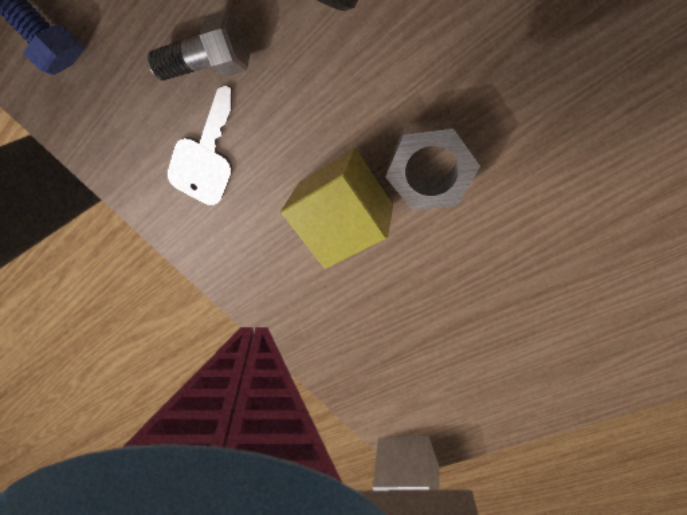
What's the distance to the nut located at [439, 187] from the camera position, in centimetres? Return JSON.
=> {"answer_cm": 18.3}
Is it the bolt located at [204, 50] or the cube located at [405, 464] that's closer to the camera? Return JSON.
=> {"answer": "bolt"}
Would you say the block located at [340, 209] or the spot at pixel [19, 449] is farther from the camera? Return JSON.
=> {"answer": "spot at pixel [19, 449]"}
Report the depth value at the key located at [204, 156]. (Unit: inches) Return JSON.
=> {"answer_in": 7.9}
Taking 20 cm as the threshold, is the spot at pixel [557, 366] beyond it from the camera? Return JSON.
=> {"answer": true}
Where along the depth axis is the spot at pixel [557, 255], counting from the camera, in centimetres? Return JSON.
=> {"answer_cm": 20.1}
